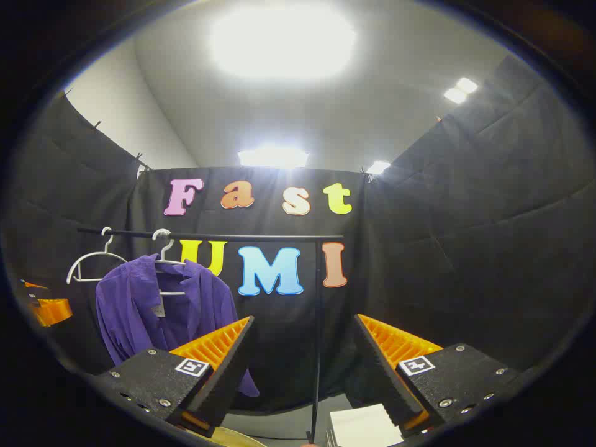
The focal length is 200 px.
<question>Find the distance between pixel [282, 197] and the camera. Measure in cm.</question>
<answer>approx. 132.9 centimeters</answer>
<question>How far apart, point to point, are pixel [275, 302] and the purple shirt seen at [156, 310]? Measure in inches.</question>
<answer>approx. 27.8 inches</answer>
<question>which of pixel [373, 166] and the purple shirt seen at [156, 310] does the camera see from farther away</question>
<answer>pixel [373, 166]</answer>
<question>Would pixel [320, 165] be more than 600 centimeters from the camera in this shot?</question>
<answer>no</answer>
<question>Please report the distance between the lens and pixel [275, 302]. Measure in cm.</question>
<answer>approx. 99.9 centimeters</answer>
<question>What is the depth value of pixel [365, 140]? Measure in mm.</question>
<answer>approx. 2760 millimeters</answer>
